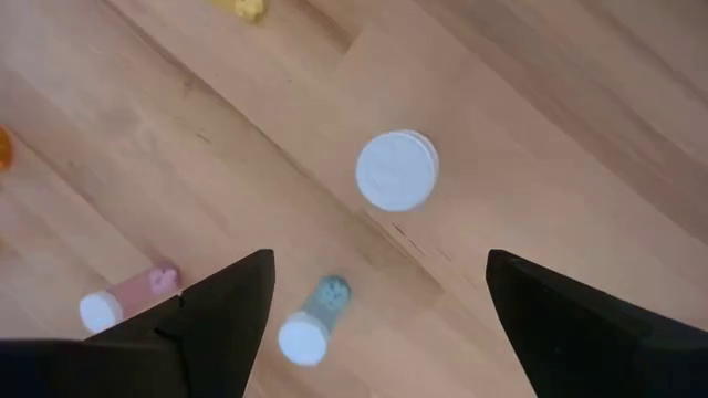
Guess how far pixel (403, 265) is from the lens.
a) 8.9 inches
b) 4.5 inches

a

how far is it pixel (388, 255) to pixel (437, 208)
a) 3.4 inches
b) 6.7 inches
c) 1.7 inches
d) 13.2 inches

c

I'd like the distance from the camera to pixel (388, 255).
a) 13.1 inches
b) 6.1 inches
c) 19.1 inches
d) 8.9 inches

d

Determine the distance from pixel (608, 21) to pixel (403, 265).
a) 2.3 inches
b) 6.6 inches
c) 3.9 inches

b

